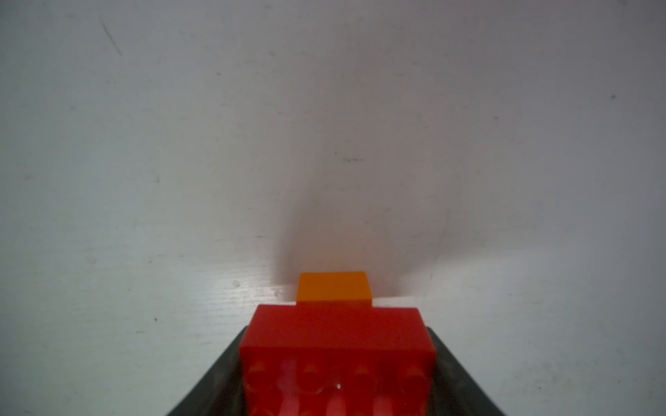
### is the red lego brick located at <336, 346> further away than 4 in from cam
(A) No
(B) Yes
A

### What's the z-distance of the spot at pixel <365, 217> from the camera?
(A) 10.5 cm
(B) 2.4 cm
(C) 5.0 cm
A

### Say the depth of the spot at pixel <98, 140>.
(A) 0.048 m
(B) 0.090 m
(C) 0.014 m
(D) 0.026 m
B

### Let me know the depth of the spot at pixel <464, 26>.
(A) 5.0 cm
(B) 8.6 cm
B

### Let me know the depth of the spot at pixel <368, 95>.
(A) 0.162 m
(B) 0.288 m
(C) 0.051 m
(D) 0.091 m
D

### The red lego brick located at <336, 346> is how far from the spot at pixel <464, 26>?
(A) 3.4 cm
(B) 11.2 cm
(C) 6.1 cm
B

